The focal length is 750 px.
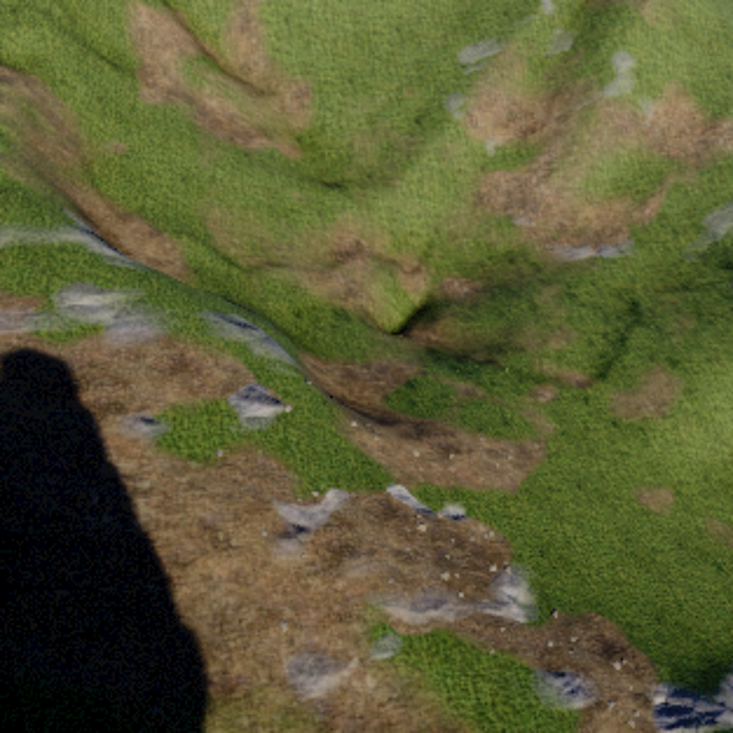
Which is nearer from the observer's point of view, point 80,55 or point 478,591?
point 478,591

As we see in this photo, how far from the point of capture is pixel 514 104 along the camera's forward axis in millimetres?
48583

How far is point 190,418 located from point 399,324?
60.0ft

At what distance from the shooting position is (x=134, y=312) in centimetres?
2788

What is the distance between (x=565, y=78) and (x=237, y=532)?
128 feet

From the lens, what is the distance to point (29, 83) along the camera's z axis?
38170 mm

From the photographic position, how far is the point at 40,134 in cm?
3661

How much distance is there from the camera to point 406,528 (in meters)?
24.0

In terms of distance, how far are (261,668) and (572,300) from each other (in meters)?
27.3

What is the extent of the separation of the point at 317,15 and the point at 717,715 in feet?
149

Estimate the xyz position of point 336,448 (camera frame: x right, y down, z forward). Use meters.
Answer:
(-0.90, 2.93, 26.00)

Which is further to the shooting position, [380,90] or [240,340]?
[380,90]

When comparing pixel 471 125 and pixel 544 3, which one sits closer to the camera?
pixel 471 125

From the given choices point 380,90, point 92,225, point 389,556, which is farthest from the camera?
point 380,90

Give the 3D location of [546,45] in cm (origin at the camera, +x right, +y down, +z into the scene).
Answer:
(1192, -2010, 5031)

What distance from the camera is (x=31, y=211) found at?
31.2m

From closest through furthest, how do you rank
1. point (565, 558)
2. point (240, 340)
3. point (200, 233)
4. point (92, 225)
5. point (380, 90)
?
point (565, 558), point (240, 340), point (92, 225), point (200, 233), point (380, 90)

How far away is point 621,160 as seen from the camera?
4643 centimetres

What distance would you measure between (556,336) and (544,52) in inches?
884

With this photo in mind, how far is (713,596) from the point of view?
85.1 feet

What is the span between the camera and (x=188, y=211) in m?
38.9

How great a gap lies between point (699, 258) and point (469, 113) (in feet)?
53.8

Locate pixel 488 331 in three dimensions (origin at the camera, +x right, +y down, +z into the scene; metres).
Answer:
(6.37, -1.63, 38.37)
